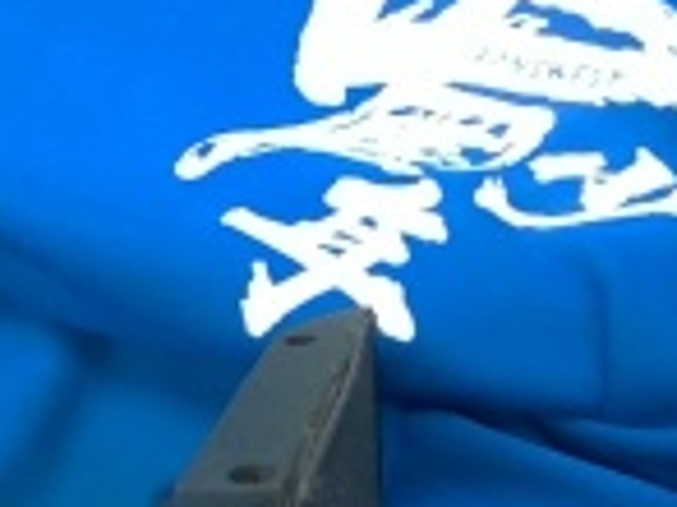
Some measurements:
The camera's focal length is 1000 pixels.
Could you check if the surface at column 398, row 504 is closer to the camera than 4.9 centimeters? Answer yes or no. No.
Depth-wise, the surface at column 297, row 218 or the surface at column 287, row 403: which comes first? The surface at column 287, row 403 is nearer the lens.
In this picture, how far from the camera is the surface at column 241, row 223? Maybe 11.3 centimeters.
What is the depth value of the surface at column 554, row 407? That's 9.8 centimeters.
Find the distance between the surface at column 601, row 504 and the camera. Around 9.6 centimeters.
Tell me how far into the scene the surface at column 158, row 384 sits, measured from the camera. 11.2 centimeters, roughly.
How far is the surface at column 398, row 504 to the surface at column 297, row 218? It's about 3.3 centimeters.
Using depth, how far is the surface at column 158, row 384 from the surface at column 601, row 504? ~4.9 centimeters
